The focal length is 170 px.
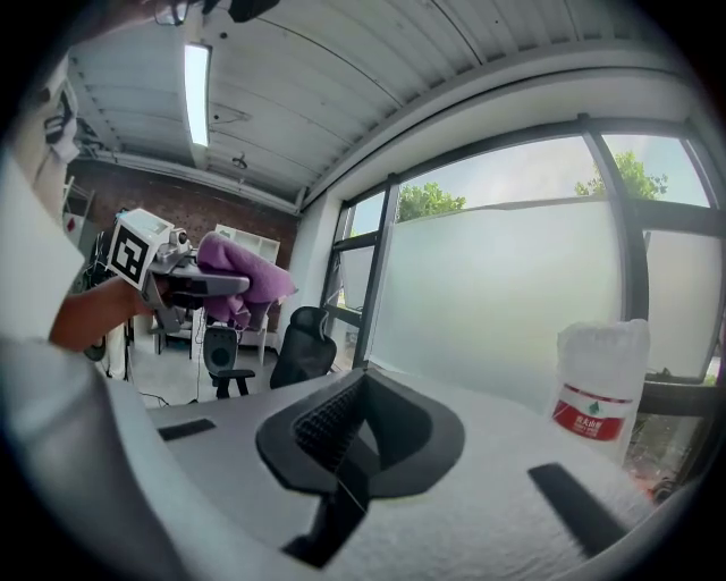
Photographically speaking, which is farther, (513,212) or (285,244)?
(285,244)

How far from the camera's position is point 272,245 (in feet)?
8.643

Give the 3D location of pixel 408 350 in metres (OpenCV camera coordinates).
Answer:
(0.268, 0.391, 1.001)

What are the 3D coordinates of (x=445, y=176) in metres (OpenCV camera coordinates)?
(0.537, -0.740, 0.976)

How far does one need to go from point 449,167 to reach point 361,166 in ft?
3.424

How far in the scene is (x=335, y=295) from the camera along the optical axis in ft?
6.968

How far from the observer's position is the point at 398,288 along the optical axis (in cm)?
116.8

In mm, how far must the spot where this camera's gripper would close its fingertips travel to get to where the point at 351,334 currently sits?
1808

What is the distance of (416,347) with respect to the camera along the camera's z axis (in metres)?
0.958

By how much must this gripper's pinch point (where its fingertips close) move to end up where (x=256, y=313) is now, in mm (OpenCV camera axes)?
(-162, -11, 134)

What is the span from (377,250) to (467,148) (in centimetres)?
102.8

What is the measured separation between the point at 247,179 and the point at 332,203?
5.665ft

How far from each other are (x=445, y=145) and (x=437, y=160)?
5.69 inches

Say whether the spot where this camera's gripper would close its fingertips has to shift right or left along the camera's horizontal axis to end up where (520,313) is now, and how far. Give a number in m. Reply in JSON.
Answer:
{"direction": "right", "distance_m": 0.638}

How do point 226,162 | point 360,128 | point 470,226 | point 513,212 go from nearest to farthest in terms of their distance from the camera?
point 513,212 < point 470,226 < point 360,128 < point 226,162

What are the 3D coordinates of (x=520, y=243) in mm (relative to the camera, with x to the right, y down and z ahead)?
(675, -188, 586)

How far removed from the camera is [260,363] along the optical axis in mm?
2132

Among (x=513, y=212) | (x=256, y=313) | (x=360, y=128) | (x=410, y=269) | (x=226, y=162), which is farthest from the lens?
(x=226, y=162)

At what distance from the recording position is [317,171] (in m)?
2.274

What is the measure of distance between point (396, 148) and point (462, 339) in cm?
159.3

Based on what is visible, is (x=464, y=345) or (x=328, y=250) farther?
(x=328, y=250)

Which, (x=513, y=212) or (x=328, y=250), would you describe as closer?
(x=513, y=212)

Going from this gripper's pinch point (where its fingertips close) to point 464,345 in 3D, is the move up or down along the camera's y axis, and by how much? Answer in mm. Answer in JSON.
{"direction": "down", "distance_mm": 231}

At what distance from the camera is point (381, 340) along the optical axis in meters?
1.201

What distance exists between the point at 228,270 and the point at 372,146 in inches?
74.85

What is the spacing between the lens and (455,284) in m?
0.832

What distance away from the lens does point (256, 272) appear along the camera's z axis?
208mm
